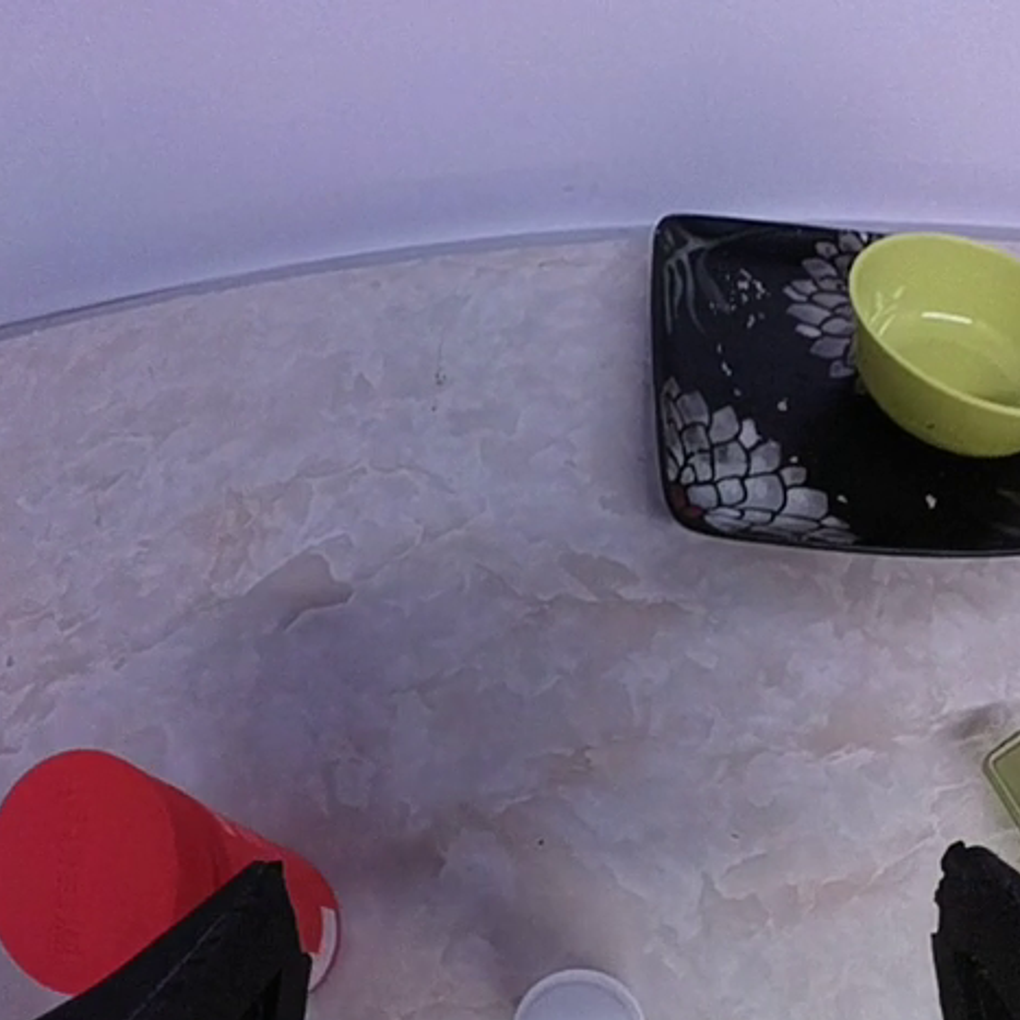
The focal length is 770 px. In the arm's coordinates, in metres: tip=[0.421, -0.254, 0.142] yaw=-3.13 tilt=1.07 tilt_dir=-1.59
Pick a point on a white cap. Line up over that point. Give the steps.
White cap: pixel (577, 1005)
Going straight down, the gripper lands at: (595, 957)
Gap right in the picture ≈ -0.005 m
Gap up in the picture ≈ -0.015 m
Picture right, in the arm's axes = (cos(yaw), sin(yaw)) = (cos(-3.13), sin(-3.13)) = (-1.000, -0.012)
Picture up, in the arm's axes = (-sin(yaw), cos(yaw)) = (0.012, -1.000)
Move = gap right × picture right + gap up × picture up = -0.005 × (-1.000, -0.012) + (-0.015) × (0.012, -1.000) = (0.005, 0.015) m
New position = tip + move = (0.421, -0.254) + (0.005, 0.015) = (0.426, -0.239) m
Length of the move = √(0.005² + 0.015²) = 0.016 m
Lined up before moving (within 0.02 m)? 0.016 < 0.02, so yes
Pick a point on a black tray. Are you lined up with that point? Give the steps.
Black tray: pixel (776, 448)
Going straight down, the gripper lands at: (595, 957)
Gap right in the picture ≈ 0.074 m
Gap up in the picture ≈ 0.184 m
Picture right, in the arm's axes = (cos(yaw), sin(yaw)) = (cos(-3.13), sin(-3.13)) = (-1.000, -0.012)
Picture up, in the arm's axes = (-sin(yaw), cos(yaw)) = (0.012, -1.000)
Move = gap right × picture right + gap up × picture up = 0.074 × (-1.000, -0.012) + 0.184 × (0.012, -1.000) = (-0.072, -0.185) m
New position = tip + move = (0.421, -0.254) + (-0.072, -0.185) = (0.349, -0.439) m
Length of the move = √((-0.072)² + (-0.185)²) = 0.199 m
Lined up (within 0.02 m)? 0.199 ≥ 0.02, so no
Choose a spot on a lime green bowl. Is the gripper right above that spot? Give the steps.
Lime green bowl: pixel (977, 350)
Going straight down, the gripper lands at: (595, 957)
Gap right in the picture ≈ 0.178 m
Gap up in the picture ≈ 0.235 m
Picture right, in the arm's axes = (cos(yaw), sin(yaw)) = (cos(-3.13), sin(-3.13)) = (-1.000, -0.012)
Picture up, in the arm's axes = (-sin(yaw), cos(yaw)) = (0.012, -1.000)
Move = gap right × picture right + gap up × picture up = 0.178 × (-1.000, -0.012) + 0.235 × (0.012, -1.000) = (-0.175, -0.237) m
New position = tip + move = (0.421, -0.254) + (-0.175, -0.237) = (0.246, -0.491) m
Length of the move = √((-0.175)² + (-0.237)²) = 0.295 m
Lined up (within 0.02 m)? 0.295 ≥ 0.02, so no
